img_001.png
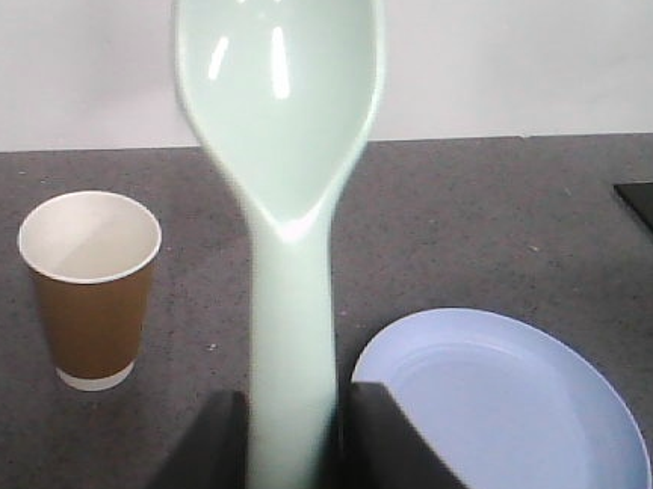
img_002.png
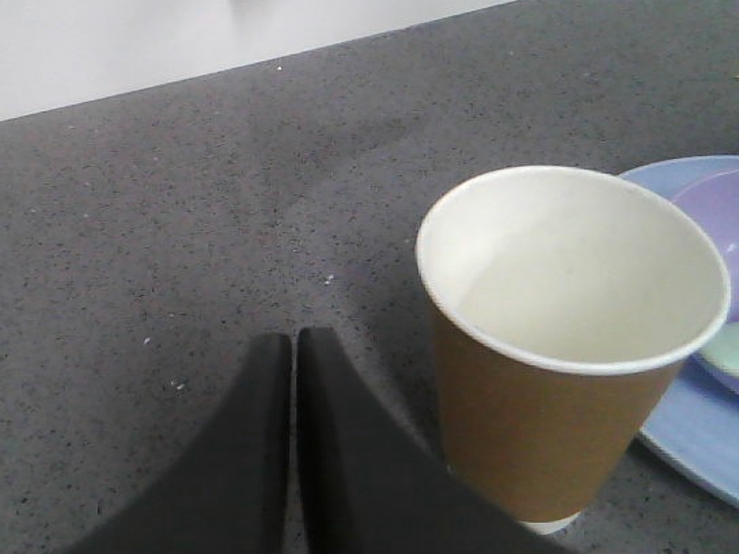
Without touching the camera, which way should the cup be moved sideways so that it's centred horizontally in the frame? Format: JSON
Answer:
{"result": "left"}
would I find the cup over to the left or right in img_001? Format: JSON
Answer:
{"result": "left"}
